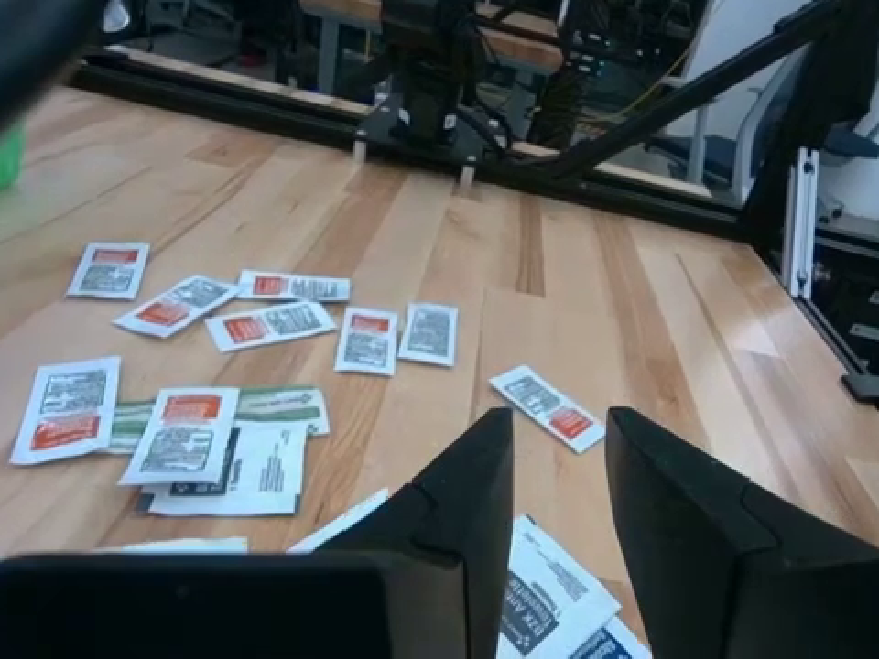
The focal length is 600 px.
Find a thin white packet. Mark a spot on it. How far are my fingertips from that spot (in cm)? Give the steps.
Where the fingertips would meet: pixel (564, 438), depth ≈ 11.0 cm
Thin white packet: pixel (68, 420), depth ≈ 23.9 cm
Forward = object depth - fingertip depth = 23.9 - 11.0 = 12.9 cm
Right of the fingertips ≈ -18.9 cm
Down from the fingertips ≈ 1.5 cm
Distance = √(forward² + right² + down²) = √(12.9² + (-18.9)² + 1.5²) = 22.9 cm
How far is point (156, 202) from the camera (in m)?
0.41
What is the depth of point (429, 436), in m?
0.28
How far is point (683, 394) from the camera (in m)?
0.36
